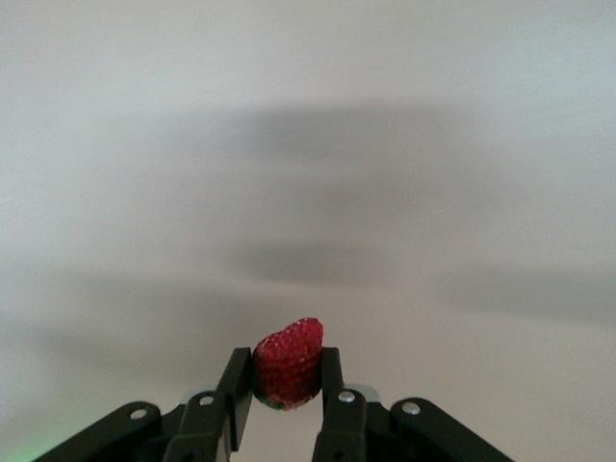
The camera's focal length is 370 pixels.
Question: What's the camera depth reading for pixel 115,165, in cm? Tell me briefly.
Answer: Approximately 31.1cm.

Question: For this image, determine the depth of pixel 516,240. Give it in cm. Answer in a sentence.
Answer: It's 23.0cm away.

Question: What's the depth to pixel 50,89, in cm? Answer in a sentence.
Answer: I'd say 31.0cm.

